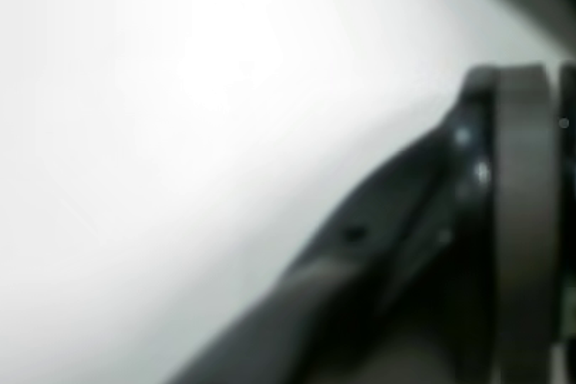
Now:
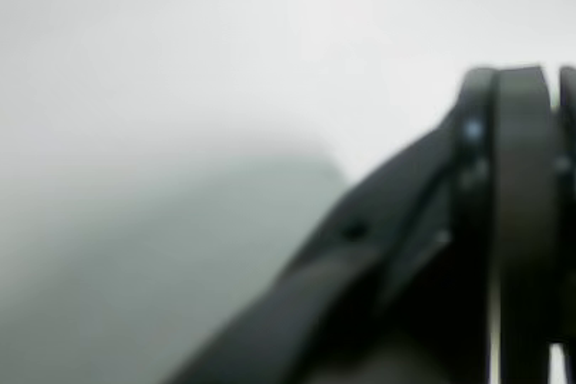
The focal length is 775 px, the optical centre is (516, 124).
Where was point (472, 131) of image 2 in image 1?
on the gripper
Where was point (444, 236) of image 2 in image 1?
on the gripper
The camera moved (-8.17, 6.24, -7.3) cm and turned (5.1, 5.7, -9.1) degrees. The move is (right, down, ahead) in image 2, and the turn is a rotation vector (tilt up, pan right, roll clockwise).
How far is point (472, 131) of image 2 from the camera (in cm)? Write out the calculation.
Same point in image 1: it moves with the camera, so can't triangulate
Estimated depth ≈ 10.1 cm
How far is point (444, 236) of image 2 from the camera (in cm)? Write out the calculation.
Same point in image 1: it moves with the camera, so can't triangulate
Estimated depth ≈ 8.9 cm
